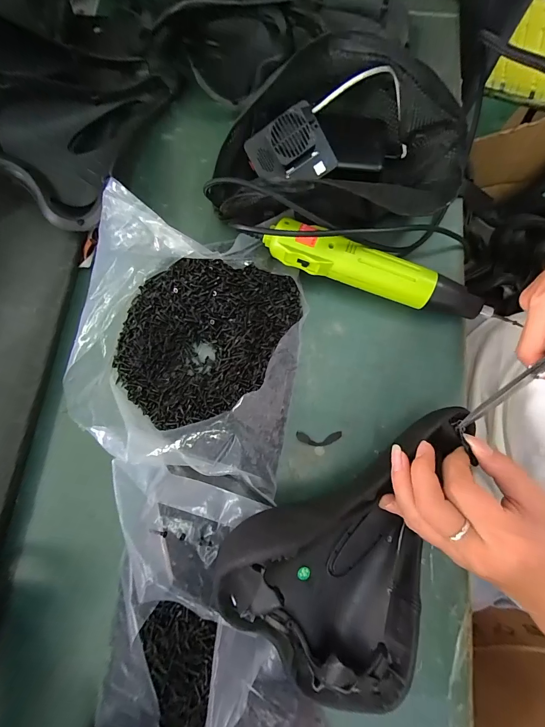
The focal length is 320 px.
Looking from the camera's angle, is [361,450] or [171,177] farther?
[171,177]

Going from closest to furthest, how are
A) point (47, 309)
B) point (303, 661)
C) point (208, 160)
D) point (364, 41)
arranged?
point (303, 661)
point (364, 41)
point (47, 309)
point (208, 160)

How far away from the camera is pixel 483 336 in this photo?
0.405 metres

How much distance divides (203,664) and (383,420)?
0.867 feet

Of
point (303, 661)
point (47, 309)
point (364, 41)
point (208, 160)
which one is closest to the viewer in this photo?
point (303, 661)

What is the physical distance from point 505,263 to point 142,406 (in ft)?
2.562

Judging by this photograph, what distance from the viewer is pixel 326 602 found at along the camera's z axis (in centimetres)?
26.6

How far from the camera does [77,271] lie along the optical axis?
0.360 m

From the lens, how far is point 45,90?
13.06 inches

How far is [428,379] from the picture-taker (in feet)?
1.125

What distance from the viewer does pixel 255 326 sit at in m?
0.335

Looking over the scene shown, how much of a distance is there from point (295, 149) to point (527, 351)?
0.291m

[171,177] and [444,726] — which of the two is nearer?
[444,726]

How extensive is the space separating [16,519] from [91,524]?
0.257ft

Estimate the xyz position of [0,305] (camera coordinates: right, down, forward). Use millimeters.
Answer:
(-291, -62, 345)

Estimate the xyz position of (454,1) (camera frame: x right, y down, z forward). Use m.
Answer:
(0.252, -0.499, 0.446)

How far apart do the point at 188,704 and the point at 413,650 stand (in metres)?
0.185

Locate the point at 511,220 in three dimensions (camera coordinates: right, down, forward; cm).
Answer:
(49.2, -29.4, 66.3)

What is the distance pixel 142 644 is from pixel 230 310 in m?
0.303

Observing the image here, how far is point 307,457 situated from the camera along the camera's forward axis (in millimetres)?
323

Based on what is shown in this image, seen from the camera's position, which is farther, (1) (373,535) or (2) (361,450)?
(2) (361,450)

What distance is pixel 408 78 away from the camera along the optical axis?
304 mm

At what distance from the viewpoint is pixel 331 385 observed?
34.0 centimetres
